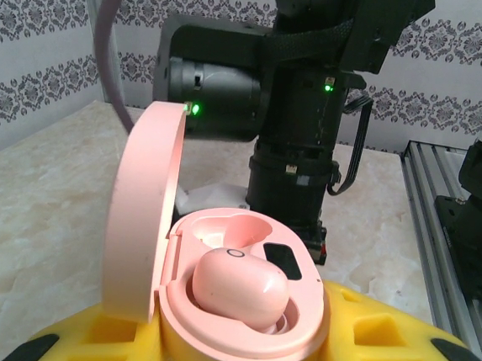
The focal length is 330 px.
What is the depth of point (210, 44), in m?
0.173
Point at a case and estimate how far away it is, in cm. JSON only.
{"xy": [309, 316], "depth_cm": 7.4}
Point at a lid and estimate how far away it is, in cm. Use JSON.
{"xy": [146, 212], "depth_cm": 6.6}
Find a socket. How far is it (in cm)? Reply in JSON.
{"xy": [221, 228], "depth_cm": 10.7}
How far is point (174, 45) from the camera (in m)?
0.168
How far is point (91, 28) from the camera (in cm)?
76.1
